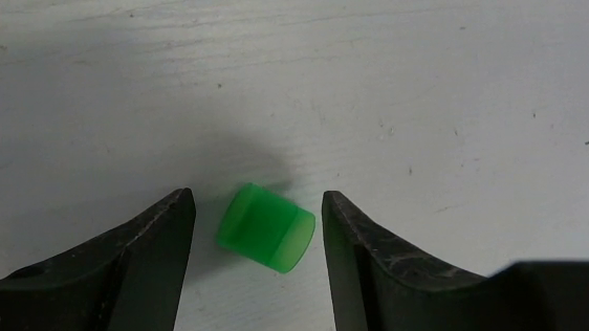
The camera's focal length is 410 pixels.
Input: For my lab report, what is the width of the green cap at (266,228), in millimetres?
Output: Approximately 34 millimeters.
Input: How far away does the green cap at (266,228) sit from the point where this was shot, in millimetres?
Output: 153 millimeters.
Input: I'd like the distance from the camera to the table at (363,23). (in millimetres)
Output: About 165 millimeters from the camera.
